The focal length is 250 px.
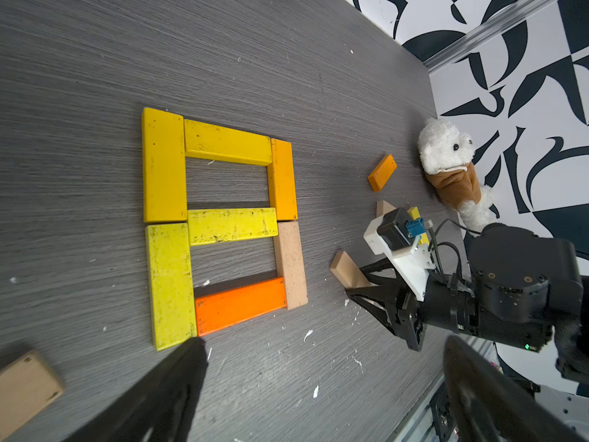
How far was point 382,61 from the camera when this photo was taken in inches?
21.04

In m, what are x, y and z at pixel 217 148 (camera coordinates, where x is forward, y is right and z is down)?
(0.249, -0.075, -0.067)

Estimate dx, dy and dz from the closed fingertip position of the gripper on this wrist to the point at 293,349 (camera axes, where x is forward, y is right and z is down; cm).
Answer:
(18.6, -1.0, 8.7)

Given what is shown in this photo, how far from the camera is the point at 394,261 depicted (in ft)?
0.823

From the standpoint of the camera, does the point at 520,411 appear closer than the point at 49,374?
Yes

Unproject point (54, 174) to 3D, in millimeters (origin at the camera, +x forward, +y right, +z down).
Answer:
(190, -168, -31)

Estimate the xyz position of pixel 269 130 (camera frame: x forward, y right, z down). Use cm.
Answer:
(31.0, -3.0, -10.7)

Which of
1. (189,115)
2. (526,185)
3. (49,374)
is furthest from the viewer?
(526,185)

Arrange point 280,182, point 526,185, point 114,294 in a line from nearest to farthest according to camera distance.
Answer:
point 114,294, point 280,182, point 526,185

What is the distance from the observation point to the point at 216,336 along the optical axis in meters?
0.237

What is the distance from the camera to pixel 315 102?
372 mm

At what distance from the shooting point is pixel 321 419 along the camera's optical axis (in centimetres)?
29.1

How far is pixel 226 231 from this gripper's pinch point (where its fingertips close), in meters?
0.167

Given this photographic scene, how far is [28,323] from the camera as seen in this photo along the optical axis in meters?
0.173

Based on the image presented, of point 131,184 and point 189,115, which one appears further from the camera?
point 189,115

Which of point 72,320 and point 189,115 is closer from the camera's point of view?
point 72,320

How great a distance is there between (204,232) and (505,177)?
788 mm

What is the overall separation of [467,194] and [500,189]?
239 millimetres

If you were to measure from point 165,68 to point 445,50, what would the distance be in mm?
814

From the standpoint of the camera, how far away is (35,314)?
176 millimetres

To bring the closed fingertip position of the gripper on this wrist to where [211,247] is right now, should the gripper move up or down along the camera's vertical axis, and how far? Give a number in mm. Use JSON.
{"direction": "up", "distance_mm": 24}

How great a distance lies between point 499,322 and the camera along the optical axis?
220 millimetres

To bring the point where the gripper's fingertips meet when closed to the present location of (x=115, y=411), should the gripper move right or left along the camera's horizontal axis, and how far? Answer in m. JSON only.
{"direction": "left", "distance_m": 0.054}

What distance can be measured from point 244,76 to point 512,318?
0.363m

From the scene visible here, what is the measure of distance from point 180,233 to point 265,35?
0.906ft

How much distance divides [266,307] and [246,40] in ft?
0.984

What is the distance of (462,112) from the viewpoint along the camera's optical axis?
703 millimetres
